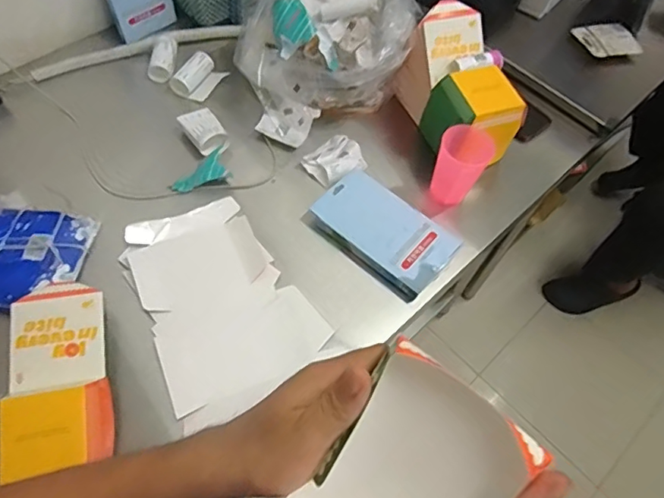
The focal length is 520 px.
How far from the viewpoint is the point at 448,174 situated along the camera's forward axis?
2.674ft

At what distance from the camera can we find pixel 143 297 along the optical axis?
705 mm

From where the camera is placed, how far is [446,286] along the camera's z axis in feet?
2.627

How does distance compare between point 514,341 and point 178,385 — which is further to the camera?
point 514,341

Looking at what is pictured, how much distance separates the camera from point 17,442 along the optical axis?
561mm

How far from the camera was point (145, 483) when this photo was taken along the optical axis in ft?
1.079

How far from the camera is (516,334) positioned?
161.1cm

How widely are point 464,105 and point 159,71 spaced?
54.4 cm

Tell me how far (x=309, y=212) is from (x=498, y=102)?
334 mm

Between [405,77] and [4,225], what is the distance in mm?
679

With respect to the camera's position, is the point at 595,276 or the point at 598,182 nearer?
the point at 595,276

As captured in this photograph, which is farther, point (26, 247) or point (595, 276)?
point (595, 276)

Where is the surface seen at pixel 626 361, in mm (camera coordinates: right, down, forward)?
(861, 328, 1565)

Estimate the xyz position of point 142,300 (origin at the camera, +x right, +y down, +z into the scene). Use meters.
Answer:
(-0.255, 0.068, 0.700)

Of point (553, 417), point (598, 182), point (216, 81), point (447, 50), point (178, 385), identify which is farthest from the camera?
point (598, 182)

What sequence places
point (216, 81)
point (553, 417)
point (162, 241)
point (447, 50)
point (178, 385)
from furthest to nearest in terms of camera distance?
point (553, 417) > point (216, 81) > point (447, 50) > point (162, 241) > point (178, 385)

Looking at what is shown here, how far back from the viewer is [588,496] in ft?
4.638

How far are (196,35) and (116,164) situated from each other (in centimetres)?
34.4

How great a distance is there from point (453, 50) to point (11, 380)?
787 mm

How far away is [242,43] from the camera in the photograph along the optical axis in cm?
93.0

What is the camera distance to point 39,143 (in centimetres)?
85.9

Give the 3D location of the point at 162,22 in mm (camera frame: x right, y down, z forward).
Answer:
(-335, -446, 1010)

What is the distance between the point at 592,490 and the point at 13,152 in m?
1.559
